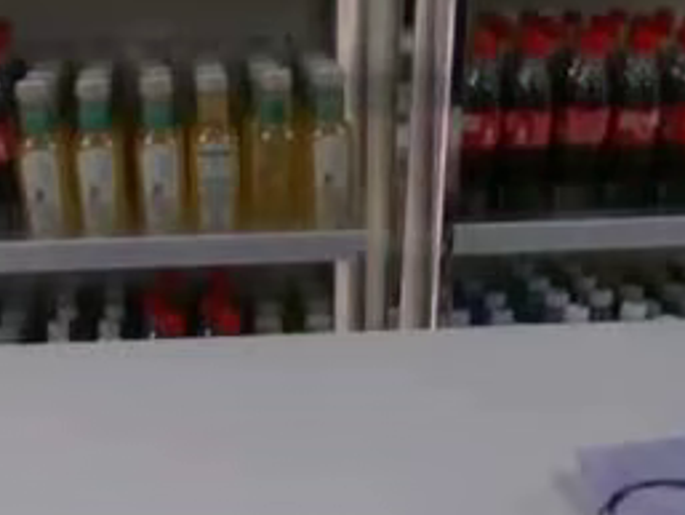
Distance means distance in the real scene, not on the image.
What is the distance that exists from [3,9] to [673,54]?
3.106 ft

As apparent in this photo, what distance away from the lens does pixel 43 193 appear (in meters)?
1.077

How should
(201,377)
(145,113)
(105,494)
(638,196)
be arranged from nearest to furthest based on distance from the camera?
1. (105,494)
2. (201,377)
3. (145,113)
4. (638,196)

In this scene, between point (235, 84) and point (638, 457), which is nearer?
point (638, 457)

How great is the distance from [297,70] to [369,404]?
29.60 inches

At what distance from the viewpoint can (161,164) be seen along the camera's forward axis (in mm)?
1098

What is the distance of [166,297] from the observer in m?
1.231

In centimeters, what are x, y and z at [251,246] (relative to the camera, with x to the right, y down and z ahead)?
(-11.7, -1.2, 111.8)

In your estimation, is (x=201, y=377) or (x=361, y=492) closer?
(x=361, y=492)

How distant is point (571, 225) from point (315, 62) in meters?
0.393

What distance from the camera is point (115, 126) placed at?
1098 mm

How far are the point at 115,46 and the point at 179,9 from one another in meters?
0.123

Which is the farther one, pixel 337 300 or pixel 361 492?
pixel 337 300

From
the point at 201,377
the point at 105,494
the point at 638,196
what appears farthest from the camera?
the point at 638,196

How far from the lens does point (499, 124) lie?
117.0cm

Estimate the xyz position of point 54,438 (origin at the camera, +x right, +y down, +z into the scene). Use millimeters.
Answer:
(-159, 99, 464)

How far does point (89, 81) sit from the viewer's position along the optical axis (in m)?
1.070

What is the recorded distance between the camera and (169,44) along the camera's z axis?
133.8 cm

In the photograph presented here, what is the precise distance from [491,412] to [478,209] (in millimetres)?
708

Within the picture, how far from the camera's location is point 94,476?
1.414 ft

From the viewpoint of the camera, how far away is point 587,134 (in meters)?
1.195

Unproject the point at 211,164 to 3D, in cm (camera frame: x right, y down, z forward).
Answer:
(-16.6, -11.5, 110.8)

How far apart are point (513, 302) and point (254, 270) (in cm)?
39.4
